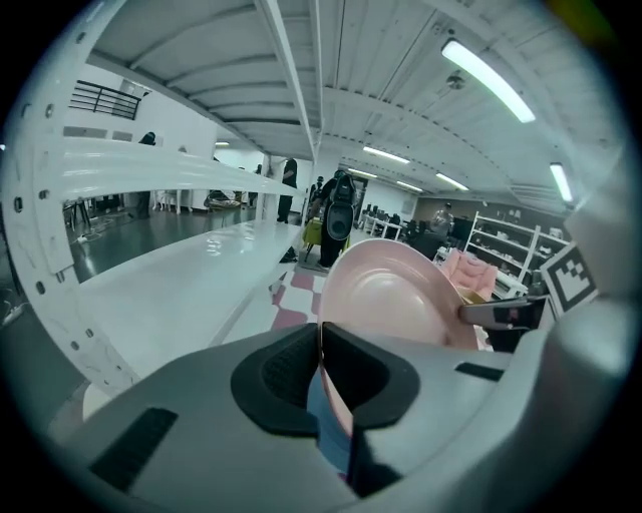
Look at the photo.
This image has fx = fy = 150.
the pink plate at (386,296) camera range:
6.8 inches
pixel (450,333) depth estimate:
6.1 inches
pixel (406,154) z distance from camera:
137.0 inches
